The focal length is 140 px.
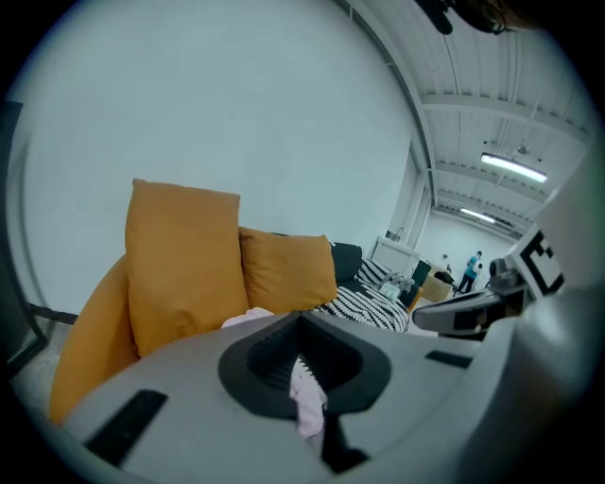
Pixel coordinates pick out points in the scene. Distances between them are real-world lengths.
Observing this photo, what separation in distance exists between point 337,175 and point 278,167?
0.40 meters

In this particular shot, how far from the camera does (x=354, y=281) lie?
3.704 ft

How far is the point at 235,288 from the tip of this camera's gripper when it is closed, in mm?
351

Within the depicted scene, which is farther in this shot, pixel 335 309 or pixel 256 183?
pixel 335 309

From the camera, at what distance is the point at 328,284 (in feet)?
2.25

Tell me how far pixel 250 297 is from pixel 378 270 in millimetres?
1048

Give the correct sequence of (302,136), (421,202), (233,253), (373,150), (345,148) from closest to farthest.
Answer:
(233,253), (302,136), (345,148), (373,150), (421,202)

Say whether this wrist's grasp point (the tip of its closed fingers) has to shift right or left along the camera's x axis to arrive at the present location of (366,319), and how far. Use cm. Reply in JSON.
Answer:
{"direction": "right", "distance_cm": 30.4}

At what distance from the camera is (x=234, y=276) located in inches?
15.54

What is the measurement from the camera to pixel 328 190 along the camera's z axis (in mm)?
828

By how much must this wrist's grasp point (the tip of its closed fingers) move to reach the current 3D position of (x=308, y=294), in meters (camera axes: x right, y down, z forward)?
(0.021, 0.164, 0.463)

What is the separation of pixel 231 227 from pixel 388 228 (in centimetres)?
223.6

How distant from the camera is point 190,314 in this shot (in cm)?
26.6

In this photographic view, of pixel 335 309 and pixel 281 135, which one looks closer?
pixel 281 135

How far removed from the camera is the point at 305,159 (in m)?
0.67

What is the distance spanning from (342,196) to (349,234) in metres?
0.34

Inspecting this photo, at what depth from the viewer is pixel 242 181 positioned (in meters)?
0.53

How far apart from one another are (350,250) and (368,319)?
0.60m

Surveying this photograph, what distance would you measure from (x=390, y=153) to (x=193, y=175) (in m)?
1.57

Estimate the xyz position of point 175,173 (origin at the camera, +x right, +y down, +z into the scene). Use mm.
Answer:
(-440, -241, 373)

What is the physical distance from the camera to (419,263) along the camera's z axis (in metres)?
1.89

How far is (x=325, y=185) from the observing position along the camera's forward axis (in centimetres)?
80.2

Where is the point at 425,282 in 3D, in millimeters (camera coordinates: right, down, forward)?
(2253, 724, 2064)

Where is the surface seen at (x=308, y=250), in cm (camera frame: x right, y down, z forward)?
(3.1, 3.8, 63.0)

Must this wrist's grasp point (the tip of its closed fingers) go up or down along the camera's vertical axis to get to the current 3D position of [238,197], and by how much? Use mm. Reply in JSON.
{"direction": "up", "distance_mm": 231}

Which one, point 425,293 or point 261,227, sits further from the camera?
point 425,293

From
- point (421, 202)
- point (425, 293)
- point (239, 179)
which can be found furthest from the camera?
point (421, 202)
